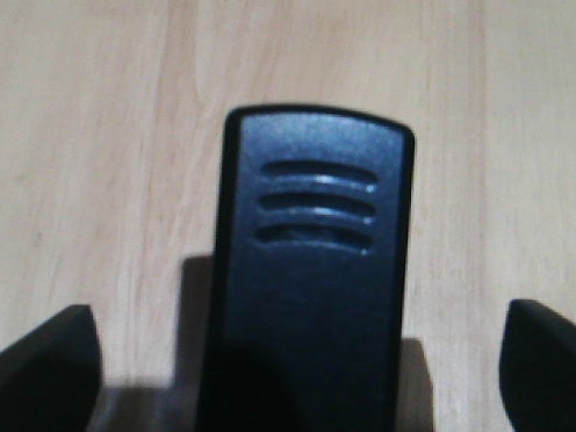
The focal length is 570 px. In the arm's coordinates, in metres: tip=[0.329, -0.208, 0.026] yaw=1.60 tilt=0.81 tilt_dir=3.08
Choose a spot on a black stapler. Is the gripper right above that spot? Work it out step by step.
Black stapler: at (311, 294)
Where the gripper would land: (302, 344)
Offset right in the picture ≈ -0.003 m
Offset up in the picture ≈ 0.000 m
Picture right, in the arm's axes = (cos(yaw), sin(yaw)) = (cos(1.60), sin(1.60)) = (-0.029, 1.000)
Picture up, in the arm's axes = (-sin(yaw), cos(yaw)) = (-1.000, -0.029)
Move = offset right * picture right + offset up * picture up = -0.003 * (-0.029, 1.000) + 0.000 * (-1.000, -0.029) = (0.000, -0.003) m
Goal = tip + move = (0.329, -0.208) + (0.000, -0.003) = (0.329, -0.211) m
Length of the move = sqrt(0.000^2 + (-0.003)^2) = 0.003 m
Lined up (within 0.02 m)? 0.003 < 0.02, so yes
